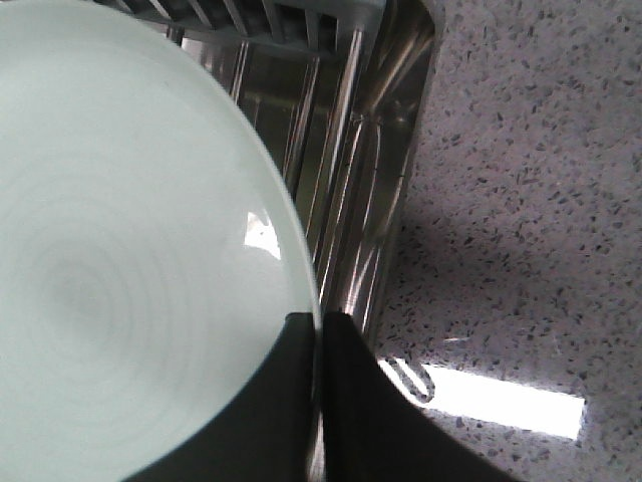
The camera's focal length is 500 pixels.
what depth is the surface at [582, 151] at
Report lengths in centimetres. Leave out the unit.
17.1

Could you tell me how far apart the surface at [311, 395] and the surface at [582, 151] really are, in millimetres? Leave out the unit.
132

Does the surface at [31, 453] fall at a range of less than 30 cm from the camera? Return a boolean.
True

